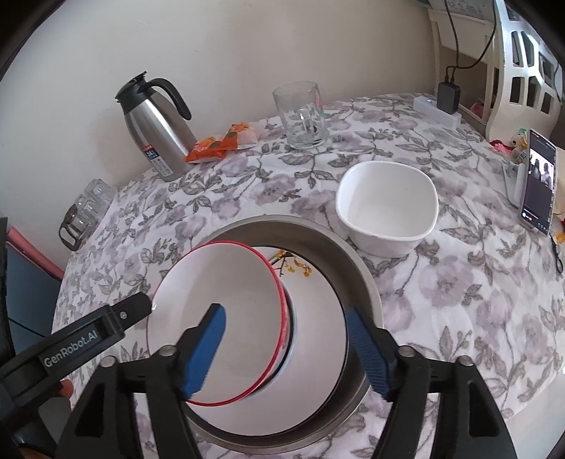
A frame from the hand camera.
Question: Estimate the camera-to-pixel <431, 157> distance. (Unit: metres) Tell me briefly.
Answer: Close to 0.296 metres.

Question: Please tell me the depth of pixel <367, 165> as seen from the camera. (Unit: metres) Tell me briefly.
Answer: Looks like 0.241 metres.

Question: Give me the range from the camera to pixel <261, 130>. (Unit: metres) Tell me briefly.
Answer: The camera is 0.461 metres from pixel <261, 130>.

